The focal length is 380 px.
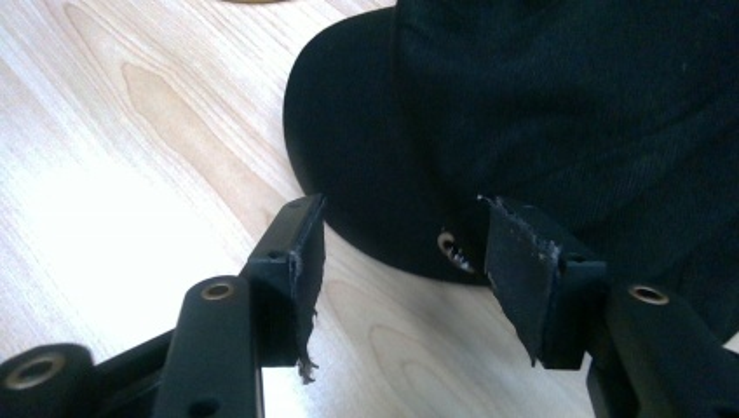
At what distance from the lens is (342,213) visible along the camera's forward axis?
0.618 ft

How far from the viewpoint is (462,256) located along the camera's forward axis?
0.554ft

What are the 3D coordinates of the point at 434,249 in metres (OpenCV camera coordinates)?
(0.031, 0.020, 0.179)

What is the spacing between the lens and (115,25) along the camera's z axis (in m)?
0.23

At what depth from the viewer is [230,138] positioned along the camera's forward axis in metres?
0.21

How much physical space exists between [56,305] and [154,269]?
0.151 ft

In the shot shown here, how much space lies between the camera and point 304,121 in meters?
0.20

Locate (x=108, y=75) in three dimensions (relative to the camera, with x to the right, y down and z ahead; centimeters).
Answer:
(-15.1, -7.7, 21.8)

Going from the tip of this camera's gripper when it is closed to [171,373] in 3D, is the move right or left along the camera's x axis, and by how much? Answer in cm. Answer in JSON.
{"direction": "left", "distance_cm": 3.6}

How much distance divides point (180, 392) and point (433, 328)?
5.94 inches

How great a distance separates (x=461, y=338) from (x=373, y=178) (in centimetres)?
8.9

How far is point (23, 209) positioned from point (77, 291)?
5.4cm

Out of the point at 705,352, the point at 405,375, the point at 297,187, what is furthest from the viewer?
the point at 297,187

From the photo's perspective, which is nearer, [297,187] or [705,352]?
[705,352]

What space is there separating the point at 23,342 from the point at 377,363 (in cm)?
16.3

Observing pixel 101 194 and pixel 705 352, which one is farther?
pixel 101 194

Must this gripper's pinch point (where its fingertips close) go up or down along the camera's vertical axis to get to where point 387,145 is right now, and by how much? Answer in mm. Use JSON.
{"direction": "up", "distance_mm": 37}

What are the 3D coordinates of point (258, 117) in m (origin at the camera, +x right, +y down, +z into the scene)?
(-0.062, -0.051, 0.213)

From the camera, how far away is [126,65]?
0.723 ft

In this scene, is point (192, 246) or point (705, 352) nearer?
point (705, 352)

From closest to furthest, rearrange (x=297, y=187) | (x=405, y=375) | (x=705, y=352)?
(x=705, y=352) → (x=405, y=375) → (x=297, y=187)

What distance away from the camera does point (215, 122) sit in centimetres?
21.1

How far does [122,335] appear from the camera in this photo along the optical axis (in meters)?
0.18

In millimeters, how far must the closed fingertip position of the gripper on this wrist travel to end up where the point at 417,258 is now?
73

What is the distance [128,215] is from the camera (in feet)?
0.63

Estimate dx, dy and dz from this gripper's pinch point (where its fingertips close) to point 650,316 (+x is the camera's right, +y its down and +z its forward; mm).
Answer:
(38, 11, -51)

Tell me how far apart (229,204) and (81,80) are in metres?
0.12
